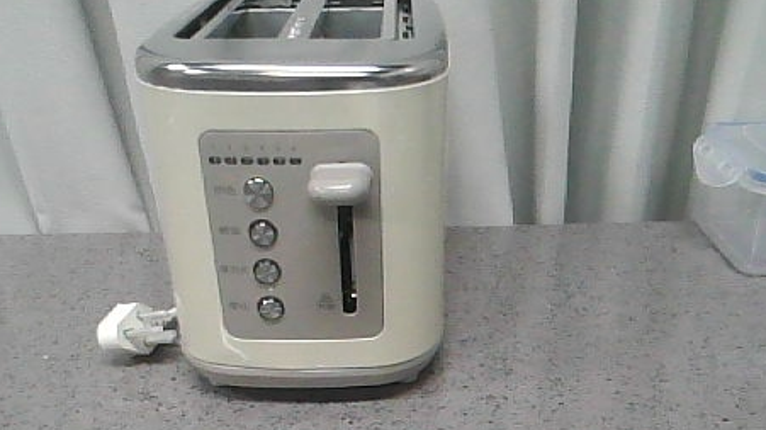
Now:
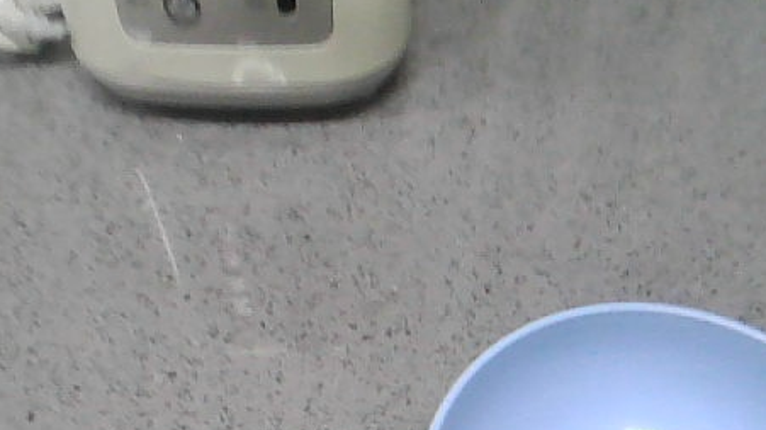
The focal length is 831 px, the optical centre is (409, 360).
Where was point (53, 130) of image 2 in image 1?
[159, 410]
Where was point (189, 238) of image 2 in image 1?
out of view
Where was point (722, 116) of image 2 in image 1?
[705, 392]
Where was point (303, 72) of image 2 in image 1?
[361, 360]
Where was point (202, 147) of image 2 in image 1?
[277, 420]
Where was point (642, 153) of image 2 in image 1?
[640, 420]
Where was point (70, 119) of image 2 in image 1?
[172, 402]
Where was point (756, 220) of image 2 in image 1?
out of view
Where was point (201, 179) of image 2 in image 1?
out of view
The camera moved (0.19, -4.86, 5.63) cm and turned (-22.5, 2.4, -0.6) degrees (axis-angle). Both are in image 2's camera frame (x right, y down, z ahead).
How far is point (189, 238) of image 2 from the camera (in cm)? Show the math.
In image 1: out of view, so can't triangulate
Depth ≈ 33.4 cm
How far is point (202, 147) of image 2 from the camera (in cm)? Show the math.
In image 1: (277, 420)
Lens distortion: small
With the camera's turn undone = (277, 420) rotated by (22.5, -2.4, 0.6) degrees = (234, 81)
Disparity in y = 81 − 147 = -66 px
Pixels from centre = 81 − 360 = -279 px
Depth = (focal length × move down − pixels from centre × move ahead) ÷ disparity = (831 × (-4.86) − (-279) × 5.63) ÷ (-66) = (-4038.66 − (-1570.77)) ÷ (-66) = -2467.89 ÷ (-66) = 37.4 cm
